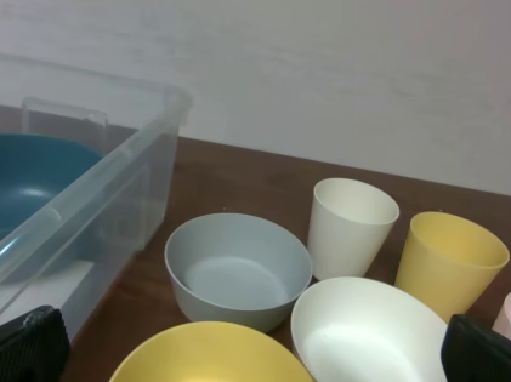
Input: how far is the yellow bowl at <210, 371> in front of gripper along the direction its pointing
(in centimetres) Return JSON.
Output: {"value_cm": 11.9}
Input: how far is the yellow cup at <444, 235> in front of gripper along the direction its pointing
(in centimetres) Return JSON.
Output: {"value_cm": 23.8}
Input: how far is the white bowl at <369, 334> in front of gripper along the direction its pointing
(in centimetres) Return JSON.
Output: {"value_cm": 17.4}
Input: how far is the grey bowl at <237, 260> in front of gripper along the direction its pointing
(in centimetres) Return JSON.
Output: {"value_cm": 25.0}
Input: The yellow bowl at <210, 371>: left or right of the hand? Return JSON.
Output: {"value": "left"}
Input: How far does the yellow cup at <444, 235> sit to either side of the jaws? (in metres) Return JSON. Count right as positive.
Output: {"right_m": 0.175}
